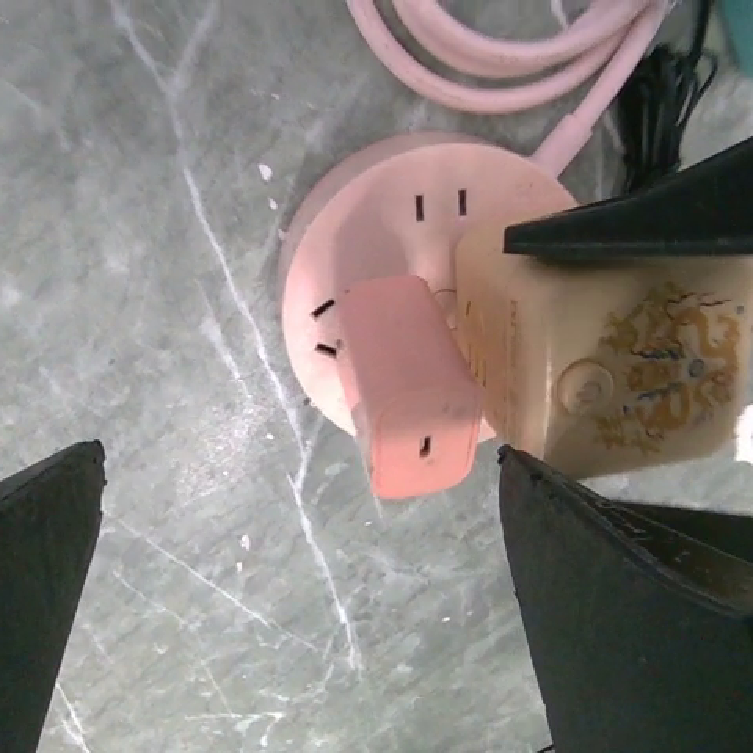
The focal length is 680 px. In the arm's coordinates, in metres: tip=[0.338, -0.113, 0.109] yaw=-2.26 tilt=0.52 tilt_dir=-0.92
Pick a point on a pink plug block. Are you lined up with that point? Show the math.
Pink plug block: at (410, 388)
Where the gripper would land: (276, 330)
Offset right in the picture ~ 0.025 m
Offset up in the picture ~ 0.013 m, ignoring height (the point only appears below the landing spot because of the viewpoint)
Picture right, in the arm's axes = (cos(yaw), sin(yaw)) = (cos(-2.26), sin(-2.26)) = (-0.636, -0.772)
Picture up, in the arm's axes = (-sin(yaw), cos(yaw)) = (0.772, -0.636)
Move = offset right * picture right + offset up * picture up = 0.025 * (-0.636, -0.772) + 0.013 * (0.772, -0.636) = (-0.006, -0.028) m
New position = tip + move = (0.338, -0.113) + (-0.006, -0.028) = (0.332, -0.141) m
Distance to move = sqrt((-0.006)**2 + (-0.028)**2) = 0.029 m
Lined up (within 0.02 m)? 0.029 >= 0.02, so no
